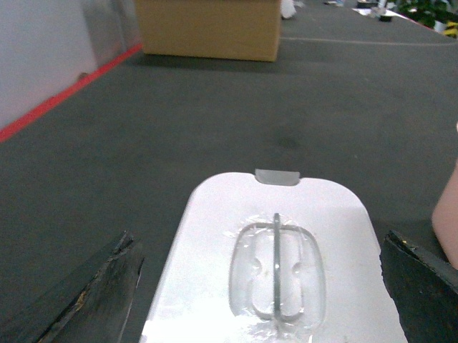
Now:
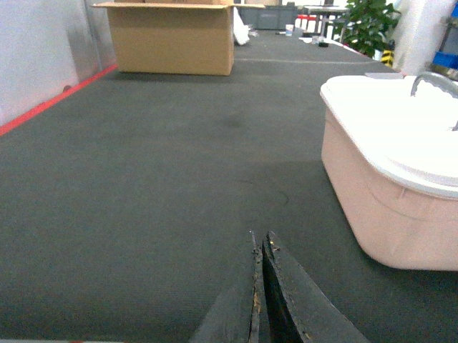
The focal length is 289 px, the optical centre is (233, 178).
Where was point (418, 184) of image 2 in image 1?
out of view
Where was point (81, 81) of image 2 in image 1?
[99, 66]
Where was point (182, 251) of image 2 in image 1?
out of view
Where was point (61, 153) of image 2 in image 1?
[58, 184]
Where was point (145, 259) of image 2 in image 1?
out of view
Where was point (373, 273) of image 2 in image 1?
out of view
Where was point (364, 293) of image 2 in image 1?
out of view
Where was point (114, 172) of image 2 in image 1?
[122, 227]
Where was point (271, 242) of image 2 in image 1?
on the gripper
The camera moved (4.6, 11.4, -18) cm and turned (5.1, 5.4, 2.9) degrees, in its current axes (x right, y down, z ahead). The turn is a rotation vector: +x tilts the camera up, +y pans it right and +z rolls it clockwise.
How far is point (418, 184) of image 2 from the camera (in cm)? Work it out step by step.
Same point in image 1: out of view, so can't triangulate
Depth by eye ≈ 24.6 cm
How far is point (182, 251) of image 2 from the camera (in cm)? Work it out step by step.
Same point in image 1: out of view, so can't triangulate
Depth by eye ≈ 37.2 cm
